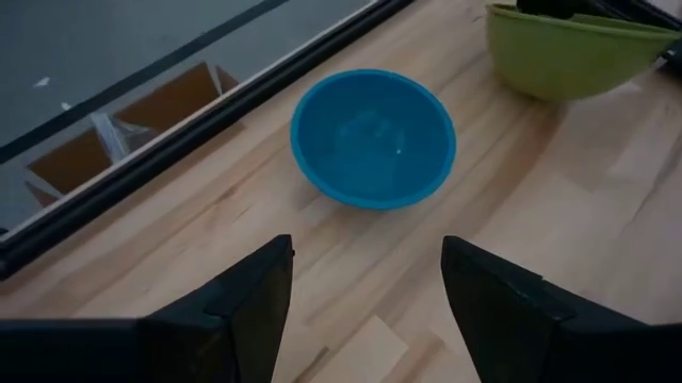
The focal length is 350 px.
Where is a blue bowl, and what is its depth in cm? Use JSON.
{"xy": [373, 129], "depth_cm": 37.0}
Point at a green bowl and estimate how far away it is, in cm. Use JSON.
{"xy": [565, 60], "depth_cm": 34.0}
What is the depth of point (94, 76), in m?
1.460
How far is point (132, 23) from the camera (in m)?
1.621
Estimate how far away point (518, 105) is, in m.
0.435
